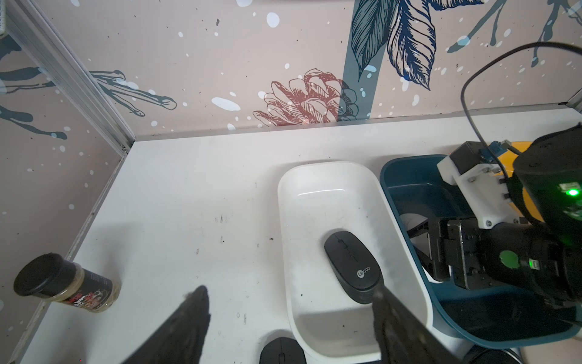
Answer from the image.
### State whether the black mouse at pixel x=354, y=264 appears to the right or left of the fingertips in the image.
right

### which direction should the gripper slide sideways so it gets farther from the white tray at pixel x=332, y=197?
left

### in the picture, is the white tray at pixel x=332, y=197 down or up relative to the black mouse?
up

